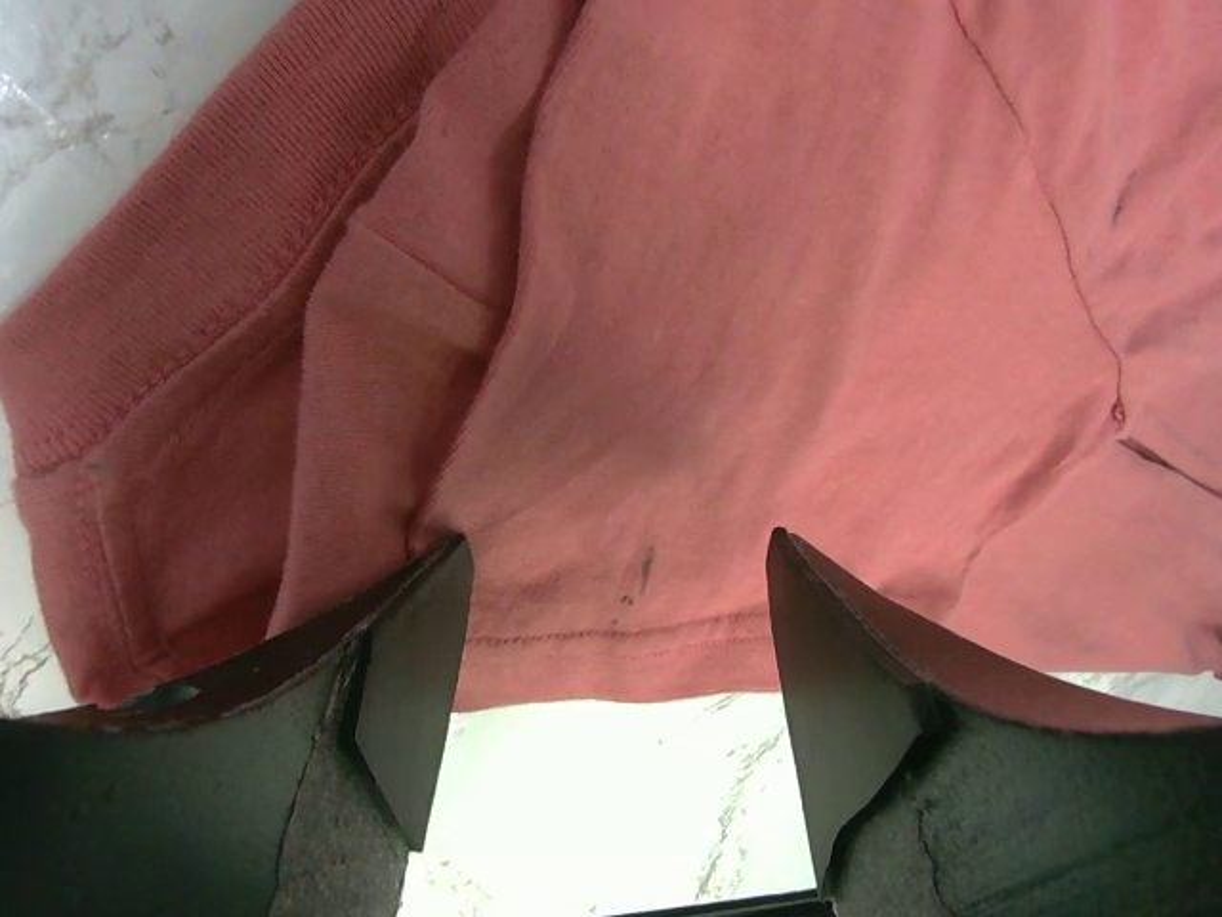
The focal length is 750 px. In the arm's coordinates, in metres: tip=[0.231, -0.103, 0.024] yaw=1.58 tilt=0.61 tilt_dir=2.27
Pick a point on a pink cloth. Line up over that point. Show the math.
Pink cloth: pixel (604, 287)
Where the gripper would land: (591, 529)
Error right in the image: about 0.004 m
Error up in the image: about 0.051 m
Image right, in the arm's axes = (cos(yaw), sin(yaw)) = (cos(1.58), sin(1.58)) = (-0.009, 1.000)
Image up, in the arm's axes = (-sin(yaw), cos(yaw)) = (-1.000, -0.009)
Move = error right * image right + error up * image up = 0.004 * (-0.009, 1.000) + 0.051 * (-1.000, -0.009) = (-0.051, 0.004) m
Target = tip + move = (0.231, -0.103) + (-0.051, 0.004) = (0.180, -0.099) m
Length of the move = sqrt((-0.051)^2 + 0.004^2) = 0.051 m
Lined up before the move (within 0.02 m)? 0.051 >= 0.02, so no
